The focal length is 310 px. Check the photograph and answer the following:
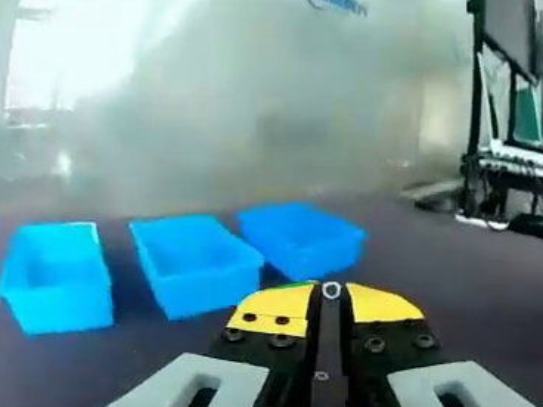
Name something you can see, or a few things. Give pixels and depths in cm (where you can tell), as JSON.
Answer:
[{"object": "frosted glass wall", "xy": [192, 16]}, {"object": "tiny washer", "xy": [329, 291]}, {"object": "dark bench", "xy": [472, 297], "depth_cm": 31.2}]

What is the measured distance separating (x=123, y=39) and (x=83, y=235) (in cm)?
35.4

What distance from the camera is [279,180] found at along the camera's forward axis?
75.2 cm

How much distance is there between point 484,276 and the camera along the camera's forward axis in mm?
356

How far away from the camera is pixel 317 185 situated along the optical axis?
32.32 inches

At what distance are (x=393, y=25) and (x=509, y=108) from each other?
2.446ft

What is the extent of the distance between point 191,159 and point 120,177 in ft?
0.50

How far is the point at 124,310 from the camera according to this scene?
0.30m

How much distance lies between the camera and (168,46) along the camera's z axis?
0.53 metres

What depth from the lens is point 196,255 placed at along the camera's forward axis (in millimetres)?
430

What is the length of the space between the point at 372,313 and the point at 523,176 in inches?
29.02

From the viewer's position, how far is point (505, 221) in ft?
1.74

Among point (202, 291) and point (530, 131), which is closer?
point (202, 291)

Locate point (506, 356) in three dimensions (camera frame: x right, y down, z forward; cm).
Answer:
(20.1, 15.5, 20.4)

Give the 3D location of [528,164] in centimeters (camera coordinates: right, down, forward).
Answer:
(57.3, -6.6, 52.9)

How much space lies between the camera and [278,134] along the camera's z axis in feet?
2.35

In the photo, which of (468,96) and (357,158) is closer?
(357,158)

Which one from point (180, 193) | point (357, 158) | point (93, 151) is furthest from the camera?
point (357, 158)
